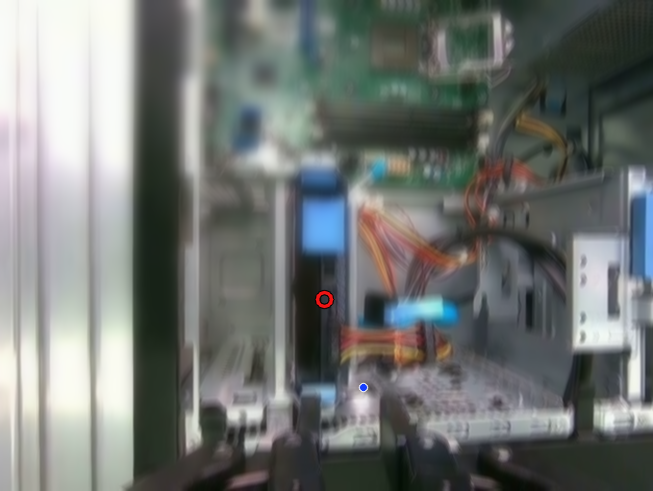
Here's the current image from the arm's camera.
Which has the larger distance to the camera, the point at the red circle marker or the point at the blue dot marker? point at the blue dot marker
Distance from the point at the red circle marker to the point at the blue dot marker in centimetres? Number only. 9.7
